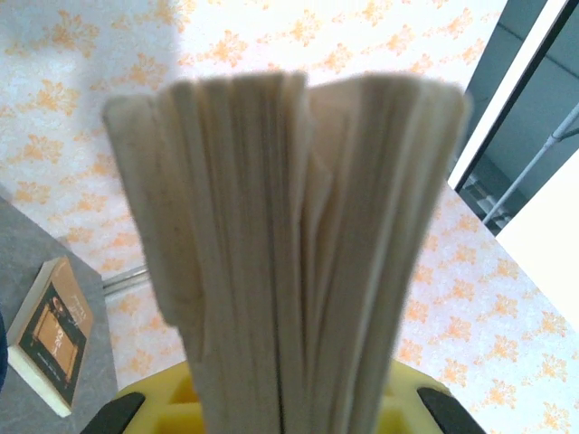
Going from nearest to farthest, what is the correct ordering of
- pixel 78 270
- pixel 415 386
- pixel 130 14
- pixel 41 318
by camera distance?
1. pixel 415 386
2. pixel 130 14
3. pixel 41 318
4. pixel 78 270

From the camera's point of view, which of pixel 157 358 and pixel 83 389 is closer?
pixel 83 389

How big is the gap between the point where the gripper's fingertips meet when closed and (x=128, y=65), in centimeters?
50.5

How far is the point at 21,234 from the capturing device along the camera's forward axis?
0.571m

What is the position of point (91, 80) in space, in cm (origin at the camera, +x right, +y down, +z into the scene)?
(-26.2, -18.6, 47.8)

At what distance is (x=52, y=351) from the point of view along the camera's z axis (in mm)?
511

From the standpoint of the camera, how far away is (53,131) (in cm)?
51.3

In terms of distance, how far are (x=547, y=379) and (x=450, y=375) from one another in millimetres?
189

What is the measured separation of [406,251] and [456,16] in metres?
0.751

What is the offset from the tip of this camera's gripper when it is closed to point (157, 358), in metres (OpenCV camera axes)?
(-0.284, 0.278, 0.694)

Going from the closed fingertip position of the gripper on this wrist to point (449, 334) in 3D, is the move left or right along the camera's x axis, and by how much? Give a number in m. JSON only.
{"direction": "right", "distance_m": 0.360}

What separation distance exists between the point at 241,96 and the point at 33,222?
72.0cm

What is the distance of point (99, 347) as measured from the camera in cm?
69.5

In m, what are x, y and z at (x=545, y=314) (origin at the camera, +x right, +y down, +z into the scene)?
(0.578, 0.214, 0.781)

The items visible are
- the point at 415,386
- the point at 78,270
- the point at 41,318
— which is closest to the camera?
the point at 415,386

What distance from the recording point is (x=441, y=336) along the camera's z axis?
2.546 ft

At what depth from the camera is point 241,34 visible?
50.9 cm

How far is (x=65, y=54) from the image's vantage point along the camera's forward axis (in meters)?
0.440

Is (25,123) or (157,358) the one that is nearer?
(25,123)

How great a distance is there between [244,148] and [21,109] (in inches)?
22.15

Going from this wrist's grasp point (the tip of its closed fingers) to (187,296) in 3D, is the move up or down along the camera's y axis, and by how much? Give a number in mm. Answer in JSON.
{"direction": "up", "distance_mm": 23}

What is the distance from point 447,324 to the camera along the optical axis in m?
0.789

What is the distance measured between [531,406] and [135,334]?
84.8cm

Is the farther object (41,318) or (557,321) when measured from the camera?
(557,321)

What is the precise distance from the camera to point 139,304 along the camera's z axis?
85.5 cm

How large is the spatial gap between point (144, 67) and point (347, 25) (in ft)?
1.052

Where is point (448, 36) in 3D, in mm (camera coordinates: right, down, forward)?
(309, -344, 668)
